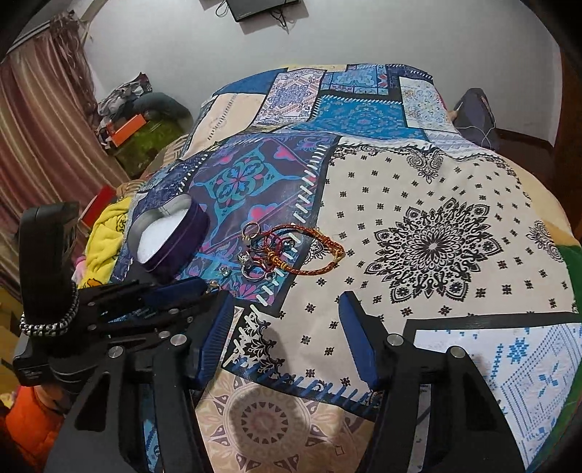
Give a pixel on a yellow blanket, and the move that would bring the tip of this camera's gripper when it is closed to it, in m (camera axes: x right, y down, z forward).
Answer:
(108, 233), offset (-0.475, -0.058, 0.344)

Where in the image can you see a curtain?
[36,153]

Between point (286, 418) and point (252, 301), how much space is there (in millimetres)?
93

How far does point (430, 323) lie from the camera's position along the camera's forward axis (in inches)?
3.74

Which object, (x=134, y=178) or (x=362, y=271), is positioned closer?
(x=362, y=271)

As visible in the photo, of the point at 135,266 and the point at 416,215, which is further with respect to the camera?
the point at 135,266

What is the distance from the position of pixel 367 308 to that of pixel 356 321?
0.147 feet

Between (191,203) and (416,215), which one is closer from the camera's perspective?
(416,215)

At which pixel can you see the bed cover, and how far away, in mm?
[436, 237], 141 mm

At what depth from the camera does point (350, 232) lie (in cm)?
19.5

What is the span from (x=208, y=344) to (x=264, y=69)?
5.140 ft

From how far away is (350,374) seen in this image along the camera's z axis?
11.3 centimetres

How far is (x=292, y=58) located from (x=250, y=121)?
0.932m

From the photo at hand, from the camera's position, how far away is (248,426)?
106 millimetres

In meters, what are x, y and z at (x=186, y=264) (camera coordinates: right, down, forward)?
(-0.102, 0.025, 0.220)

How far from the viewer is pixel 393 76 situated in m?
0.459

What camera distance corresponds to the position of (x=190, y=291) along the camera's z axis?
0.185m

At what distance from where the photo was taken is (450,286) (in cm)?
10.3

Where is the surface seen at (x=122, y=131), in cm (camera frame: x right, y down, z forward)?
(-113.4, -77.3, 113.9)

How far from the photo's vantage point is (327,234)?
0.661ft
